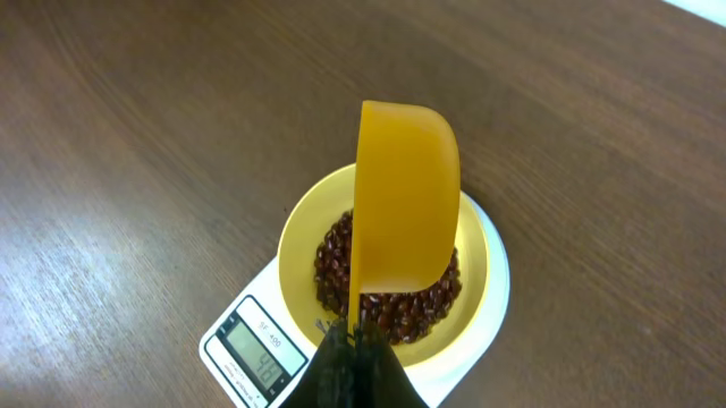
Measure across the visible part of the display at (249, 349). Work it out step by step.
Physical span ≈ 4.9 cm
Opposite edges: (232, 329), (275, 381)
Apparent span = √((275 − 232)² + (381 − 329)²) = 67 px
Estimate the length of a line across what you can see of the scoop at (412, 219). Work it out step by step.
Physical span ≈ 3.1 cm
Opposite edges: (354, 216), (456, 222)
Apparent span = √((456 − 354)² + (222 − 216)²) = 102 px
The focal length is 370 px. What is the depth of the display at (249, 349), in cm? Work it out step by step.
Distance from the camera = focal length × physical span ÷ apparent span = 370 × 4.9 ÷ 67 = 27.1 cm
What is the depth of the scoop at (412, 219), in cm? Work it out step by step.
Distance from the camera = focal length × physical span ÷ apparent span = 370 × 3.1 ÷ 102 = 11.2 cm
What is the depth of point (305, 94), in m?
0.359
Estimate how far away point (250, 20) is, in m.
0.406
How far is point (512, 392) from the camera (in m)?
0.247
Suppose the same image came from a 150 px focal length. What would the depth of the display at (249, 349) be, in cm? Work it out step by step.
Distance from the camera = focal length × physical span ÷ apparent span = 150 × 4.9 ÷ 67 = 11.0 cm
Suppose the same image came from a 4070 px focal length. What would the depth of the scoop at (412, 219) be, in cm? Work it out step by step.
Distance from the camera = focal length × physical span ÷ apparent span = 4070 × 3.1 ÷ 102 = 123.7 cm
